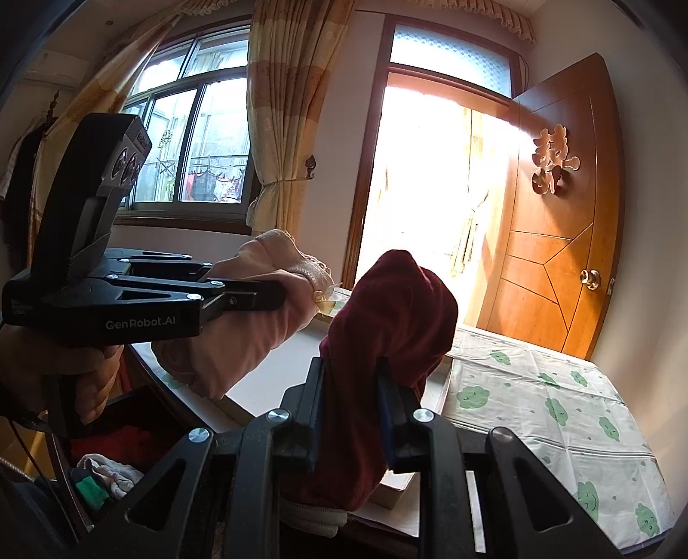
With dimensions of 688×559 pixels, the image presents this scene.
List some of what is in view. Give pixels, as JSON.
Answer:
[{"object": "open drawer", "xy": [125, 422]}, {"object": "window", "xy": [193, 142]}]

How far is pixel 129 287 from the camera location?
0.09 m

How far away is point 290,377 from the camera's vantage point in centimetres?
30.8

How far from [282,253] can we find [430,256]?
2.83 m

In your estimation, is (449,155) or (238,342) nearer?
(238,342)

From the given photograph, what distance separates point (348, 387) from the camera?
0.340 ft

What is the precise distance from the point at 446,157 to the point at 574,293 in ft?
7.80

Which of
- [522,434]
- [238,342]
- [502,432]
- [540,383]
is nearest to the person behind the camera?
[502,432]

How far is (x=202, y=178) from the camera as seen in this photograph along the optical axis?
4.378 feet

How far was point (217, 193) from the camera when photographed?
1352mm

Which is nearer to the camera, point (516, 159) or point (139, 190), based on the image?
point (516, 159)

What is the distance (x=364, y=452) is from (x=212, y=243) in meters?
1.46

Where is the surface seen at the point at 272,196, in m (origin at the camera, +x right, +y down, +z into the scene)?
(-0.353, -0.476, 1.164)

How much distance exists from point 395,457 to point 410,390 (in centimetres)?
3.3

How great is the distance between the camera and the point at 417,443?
0.07m

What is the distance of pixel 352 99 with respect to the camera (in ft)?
3.55

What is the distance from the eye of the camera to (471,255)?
8.873 ft

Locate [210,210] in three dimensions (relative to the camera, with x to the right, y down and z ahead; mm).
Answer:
(-785, -494, 1326)
